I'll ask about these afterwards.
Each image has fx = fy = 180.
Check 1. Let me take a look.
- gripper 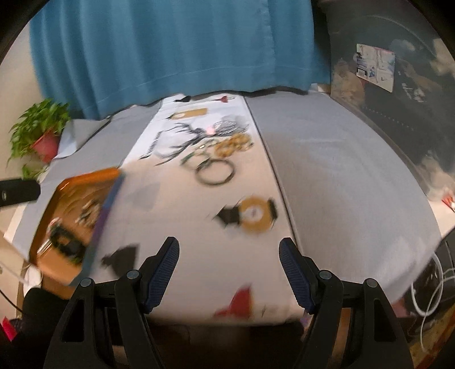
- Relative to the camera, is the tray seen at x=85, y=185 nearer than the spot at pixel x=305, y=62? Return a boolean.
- True
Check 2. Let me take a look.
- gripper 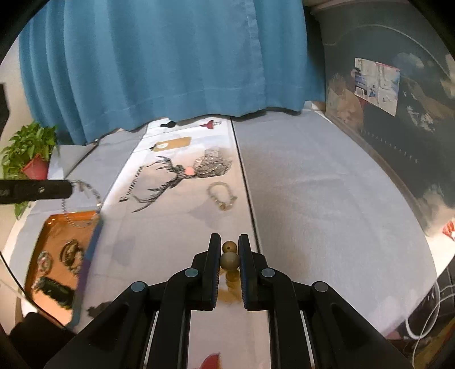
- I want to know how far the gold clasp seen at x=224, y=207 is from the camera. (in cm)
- 28.4 cm.
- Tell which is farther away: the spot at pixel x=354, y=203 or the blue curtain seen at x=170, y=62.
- The blue curtain seen at x=170, y=62.
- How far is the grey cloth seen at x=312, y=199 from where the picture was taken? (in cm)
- 27.3 cm.
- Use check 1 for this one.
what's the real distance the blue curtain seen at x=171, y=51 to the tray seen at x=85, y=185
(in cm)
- 53.7 cm.
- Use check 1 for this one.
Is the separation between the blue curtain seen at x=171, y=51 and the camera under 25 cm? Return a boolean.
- False
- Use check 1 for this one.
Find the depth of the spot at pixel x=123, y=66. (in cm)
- 47.1 cm.
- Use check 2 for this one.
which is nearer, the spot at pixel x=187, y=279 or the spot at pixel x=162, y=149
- The spot at pixel x=187, y=279.
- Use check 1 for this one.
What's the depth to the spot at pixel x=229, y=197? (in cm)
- 24.8 cm.
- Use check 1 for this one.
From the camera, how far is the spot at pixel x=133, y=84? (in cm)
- 52.3 cm.
